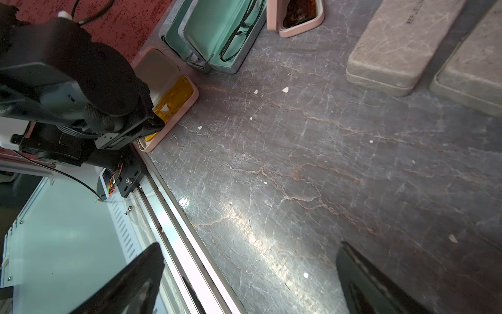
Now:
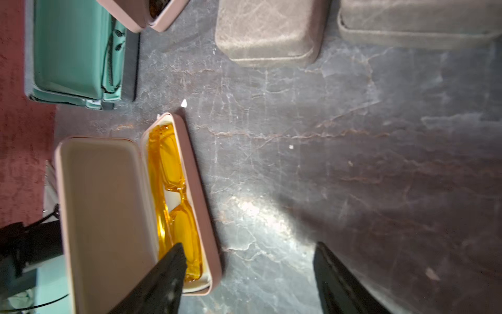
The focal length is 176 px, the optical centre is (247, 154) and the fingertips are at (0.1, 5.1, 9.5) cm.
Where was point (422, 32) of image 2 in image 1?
[485, 99]
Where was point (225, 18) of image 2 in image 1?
[363, 48]
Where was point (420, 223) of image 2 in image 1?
[452, 207]
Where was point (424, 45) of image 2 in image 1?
[481, 108]
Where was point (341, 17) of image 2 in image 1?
[437, 76]
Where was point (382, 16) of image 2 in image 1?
[467, 83]
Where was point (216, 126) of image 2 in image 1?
[311, 112]
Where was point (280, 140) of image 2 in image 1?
[364, 135]
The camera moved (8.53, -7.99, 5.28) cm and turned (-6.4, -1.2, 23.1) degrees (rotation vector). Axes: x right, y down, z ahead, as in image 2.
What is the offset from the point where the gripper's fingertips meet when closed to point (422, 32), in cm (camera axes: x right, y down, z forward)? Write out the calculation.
Match in image 1: (485, 99)
Lens distortion: small
Without the rotation = (485, 99) rotated by (6.4, 1.2, -23.1) degrees = (465, -26)
Disparity in y = -26 - 32 = -58 px
Pixels from centre = -26 - 154 = -180 px
Depth = (focal length * move down - pixels from centre * move ahead) / disparity = (176 * (-7.99) - (-180) * 5.28) / (-58) = (-1406.24 - (-950.4)) / (-58) = -455.84 / (-58) = 7.9 cm
Right of the camera ~ 7.9 cm
Down from the camera ~ -5.1 cm
Offset = (right, down, depth) - fingertips = (7.9, -5.1, 7.9) - (0.1, 5.1, 9.5) = (7.8, -10.2, -1.6) cm
Between the fingers? no
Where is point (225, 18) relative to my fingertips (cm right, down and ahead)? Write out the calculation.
Match in image 1: (363, 48)
Lens distortion: small
Without the rotation = (363, 48) rotated by (6.4, 1.2, -23.1) degrees = (319, -25)
Disparity in x = 319 - 225 = 94 px
Pixels from centre = 319 - 247 = 72 px
Depth = (focal length * move right - pixels from centre * move ahead) / disparity = (176 * 8.53 - 72 * 5.28) / 94 = (1501.28 - 380.16) / 94 = 1121.12 / 94 = 11.9 cm
Right of the camera ~ -1.5 cm
Down from the camera ~ -8.6 cm
Offset = (right, down, depth) - fingertips = (-1.5, -8.6, 11.9) - (0.1, 5.1, 9.5) = (-1.6, -13.7, 2.4) cm
Between the fingers? no
